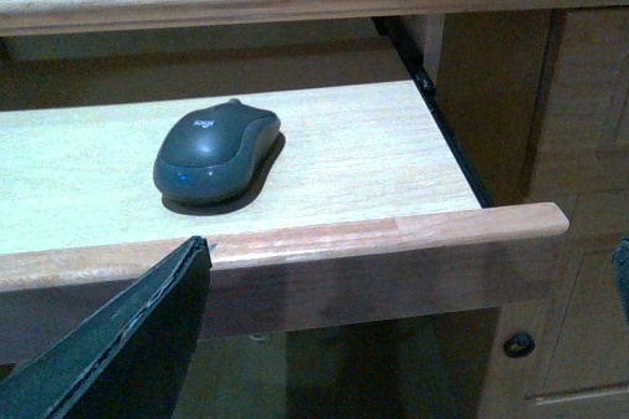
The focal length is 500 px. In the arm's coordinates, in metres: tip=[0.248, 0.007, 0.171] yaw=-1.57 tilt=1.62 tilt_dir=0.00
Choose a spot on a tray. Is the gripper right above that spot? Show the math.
Tray: at (367, 141)
Spot straight below the gripper: below the image
Gap right in the image ≈ -0.011 m
Gap up in the image ≈ 0.209 m
Image right, in the arm's axes = (cos(yaw), sin(yaw)) = (cos(-1.57), sin(-1.57)) = (0.001, -1.000)
Image up, in the arm's axes = (-sin(yaw), cos(yaw)) = (1.000, 0.001)
Move = gap right × image right + gap up × image up = -0.011 × (0.001, -1.000) + 0.209 × (1.000, 0.001) = (0.209, 0.011) m
Goal = tip + move = (0.248, 0.007) + (0.209, 0.011) = (0.457, 0.018) m
Distance to move = √(0.209² + 0.011²) = 0.209 m
Lined up (within 0.02 m)? 0.209 ≥ 0.02, so no
